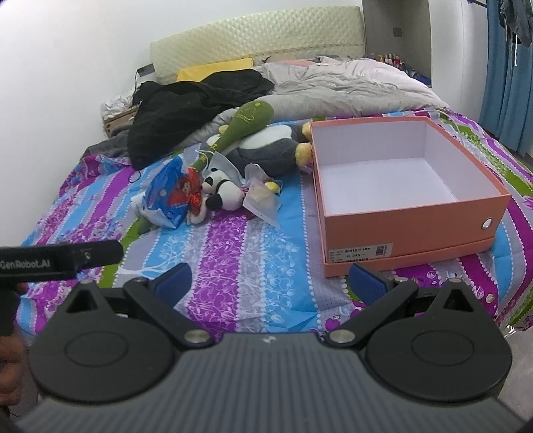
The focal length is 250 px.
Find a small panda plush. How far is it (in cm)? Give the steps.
Location: (226, 196)
Edge pixels: (206, 207), (231, 182)
Span in pixels = √((231 - 206)² + (207 - 182)²) = 35 px
True span ≈ 7.4 cm
Depth = focal length × true span / span in pixels = 250 × 7.4 / 35 = 52.9 cm
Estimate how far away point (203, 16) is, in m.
1.59
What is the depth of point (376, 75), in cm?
108.7
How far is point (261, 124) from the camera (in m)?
0.58
